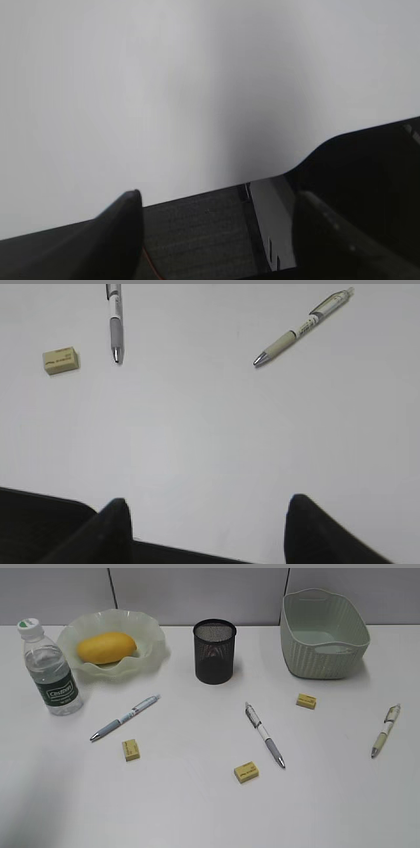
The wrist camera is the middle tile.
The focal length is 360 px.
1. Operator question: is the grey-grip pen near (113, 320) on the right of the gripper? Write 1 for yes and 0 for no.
0
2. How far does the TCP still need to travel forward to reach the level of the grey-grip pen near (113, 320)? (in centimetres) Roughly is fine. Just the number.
32
